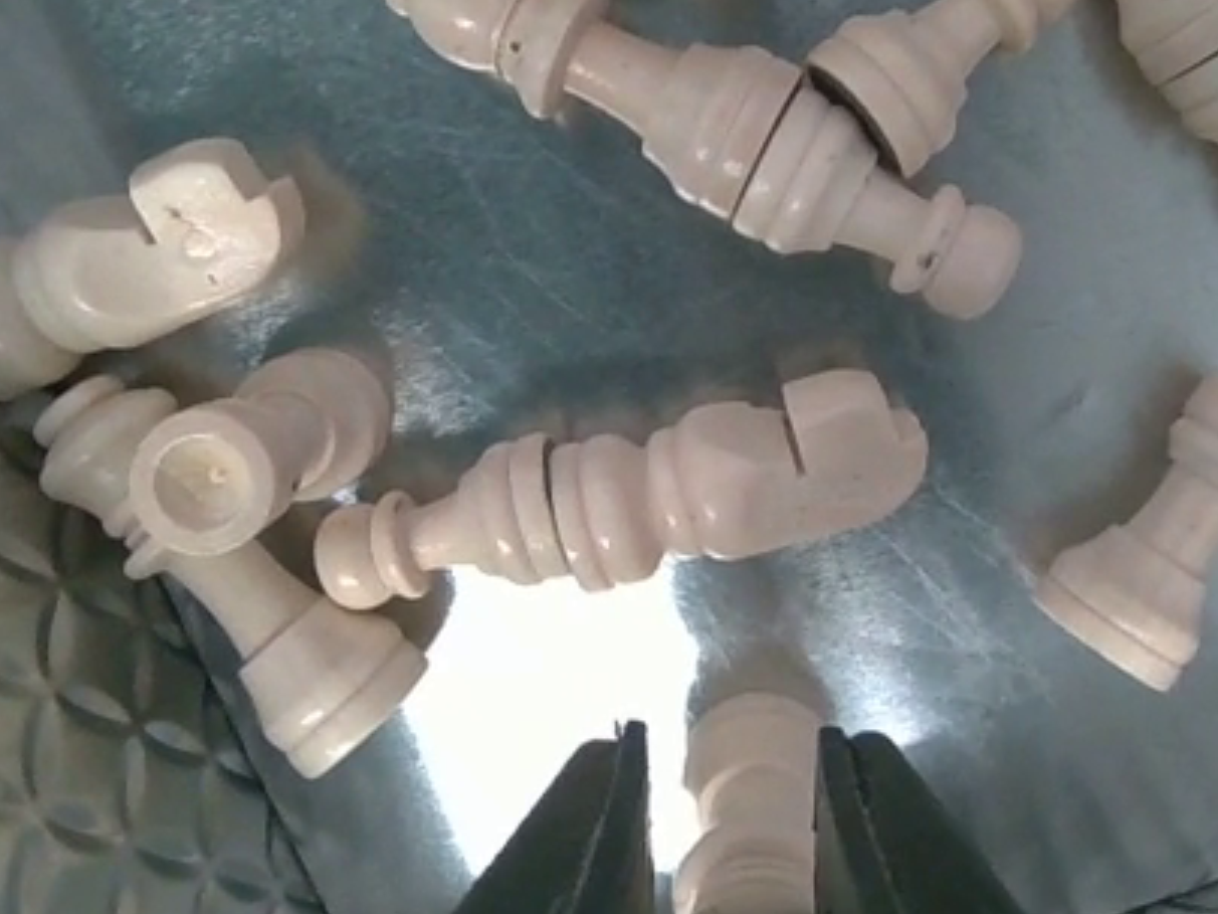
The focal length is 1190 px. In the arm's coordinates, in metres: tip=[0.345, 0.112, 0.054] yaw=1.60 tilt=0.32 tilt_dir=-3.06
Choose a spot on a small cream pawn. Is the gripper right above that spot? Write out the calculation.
Small cream pawn: pixel (1123, 592)
Going straight down, the gripper lands at: (737, 625)
Gap right in the picture ≈ 0.040 m
Gap up in the picture ≈ 0.008 m
Picture right, in the arm's axes = (cos(yaw), sin(yaw)) = (cos(1.60), sin(1.60)) = (-0.029, 1.000)
Picture up, in the arm's axes = (-sin(yaw), cos(yaw)) = (-1.000, -0.029)
Move = gap right × picture right + gap up × picture up = 0.040 × (-0.029, 1.000) + 0.008 × (-1.000, -0.029) = (-0.009, 0.040) m
Goal = tip + move = (0.345, 0.112) + (-0.009, 0.040) = (0.336, 0.152) m
Length of the move = √((-0.009)² + 0.040²) = 0.041 m
Lined up (within 0.02 m)? 0.041 ≥ 0.02, so no
